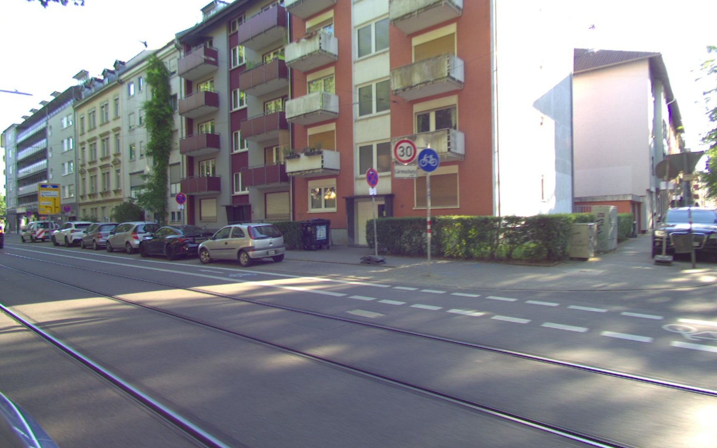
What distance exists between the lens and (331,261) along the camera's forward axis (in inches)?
587

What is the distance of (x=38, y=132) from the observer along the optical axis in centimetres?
5774

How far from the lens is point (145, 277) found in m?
11.8

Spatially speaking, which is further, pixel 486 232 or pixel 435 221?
pixel 435 221

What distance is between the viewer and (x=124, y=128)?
3752cm

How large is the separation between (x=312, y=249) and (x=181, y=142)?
693 inches

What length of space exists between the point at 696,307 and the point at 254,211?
22.4 metres

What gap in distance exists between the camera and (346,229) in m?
19.4

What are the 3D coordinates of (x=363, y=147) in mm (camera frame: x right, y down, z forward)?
(245, -3562, 19573)

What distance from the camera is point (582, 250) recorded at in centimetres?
1261

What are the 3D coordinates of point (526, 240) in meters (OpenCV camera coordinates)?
(4.91, 0.47, 12.16)

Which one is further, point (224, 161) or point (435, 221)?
point (224, 161)

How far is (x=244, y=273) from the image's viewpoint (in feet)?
42.8

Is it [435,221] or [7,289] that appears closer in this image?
[7,289]

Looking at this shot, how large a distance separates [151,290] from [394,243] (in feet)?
26.3

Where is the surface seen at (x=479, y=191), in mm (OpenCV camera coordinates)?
(4552, -1208, 15647)

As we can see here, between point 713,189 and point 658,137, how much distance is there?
46.2 meters

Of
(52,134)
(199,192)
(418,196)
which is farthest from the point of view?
(52,134)

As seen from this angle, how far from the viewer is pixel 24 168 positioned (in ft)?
221

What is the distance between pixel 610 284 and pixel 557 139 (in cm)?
1557

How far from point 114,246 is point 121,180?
64.5 feet

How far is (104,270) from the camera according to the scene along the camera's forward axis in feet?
46.8

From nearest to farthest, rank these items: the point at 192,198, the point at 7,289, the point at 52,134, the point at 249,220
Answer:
the point at 7,289, the point at 249,220, the point at 192,198, the point at 52,134
